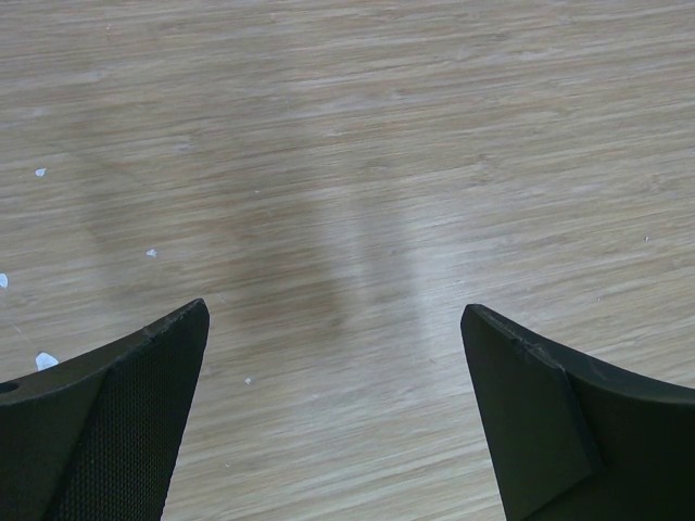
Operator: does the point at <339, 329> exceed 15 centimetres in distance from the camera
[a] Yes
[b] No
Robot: a
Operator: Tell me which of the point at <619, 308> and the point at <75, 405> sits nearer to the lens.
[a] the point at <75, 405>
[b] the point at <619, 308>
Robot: a
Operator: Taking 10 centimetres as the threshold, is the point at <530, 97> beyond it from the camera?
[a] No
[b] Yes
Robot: b
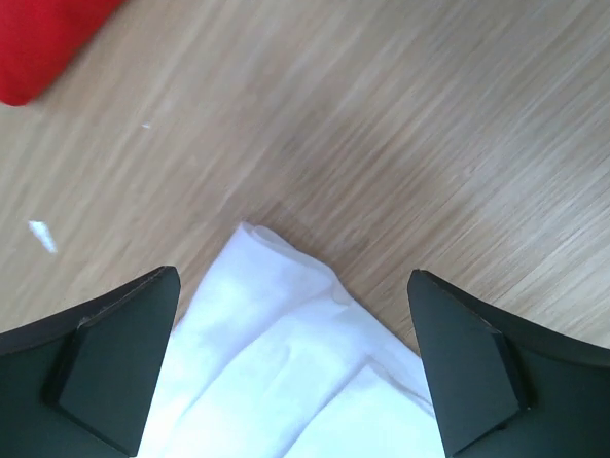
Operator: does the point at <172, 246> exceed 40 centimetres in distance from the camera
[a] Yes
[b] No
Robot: b
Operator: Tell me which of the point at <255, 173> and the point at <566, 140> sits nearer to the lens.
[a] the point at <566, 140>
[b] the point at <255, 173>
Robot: a
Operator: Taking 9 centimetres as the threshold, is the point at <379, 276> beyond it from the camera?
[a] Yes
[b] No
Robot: a
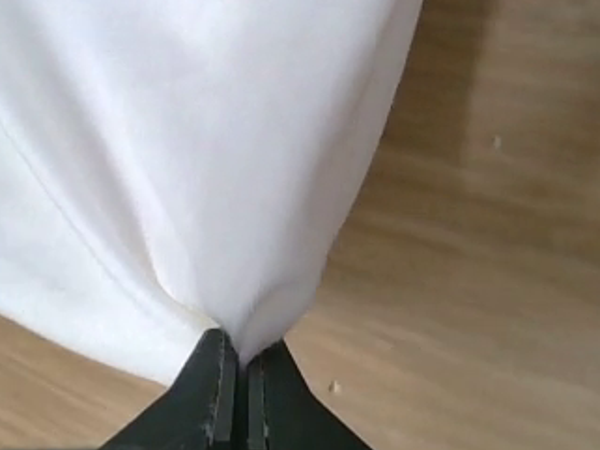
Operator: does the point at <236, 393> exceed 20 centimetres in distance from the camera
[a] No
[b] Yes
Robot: a
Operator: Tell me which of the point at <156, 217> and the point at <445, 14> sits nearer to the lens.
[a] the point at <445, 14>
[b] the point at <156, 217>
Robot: a
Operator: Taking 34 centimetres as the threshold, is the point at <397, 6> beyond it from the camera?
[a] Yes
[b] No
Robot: b
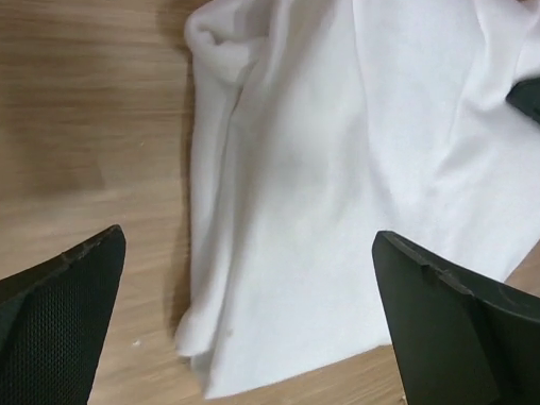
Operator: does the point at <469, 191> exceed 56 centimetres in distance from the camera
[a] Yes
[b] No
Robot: b
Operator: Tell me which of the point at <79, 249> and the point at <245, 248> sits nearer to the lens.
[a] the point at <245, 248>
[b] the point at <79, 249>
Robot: b
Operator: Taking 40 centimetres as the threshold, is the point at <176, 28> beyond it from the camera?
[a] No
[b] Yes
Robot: a
